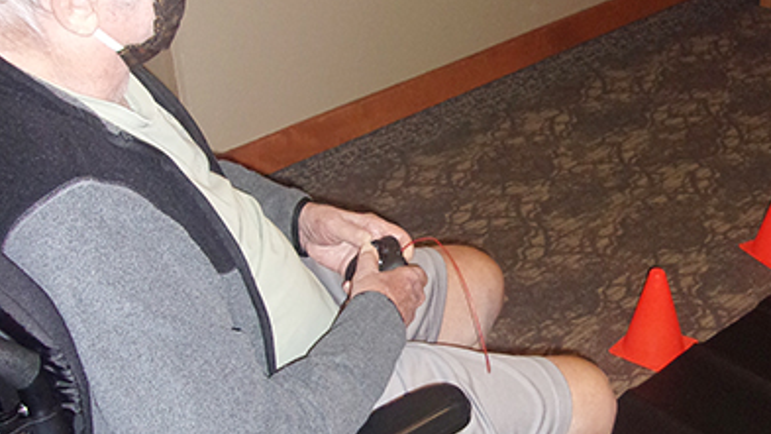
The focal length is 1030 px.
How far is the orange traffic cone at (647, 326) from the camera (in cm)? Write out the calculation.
Endpoints: (662, 269), (617, 357)
Actual size ≈ 19.0 cm
Size in pixels = √((662 - 617)² + (357 - 269)²) = 99 px
Distance from the camera = focal length × actual size / size in pixels = 1030 × 19.0 / 99 = 197.7 cm
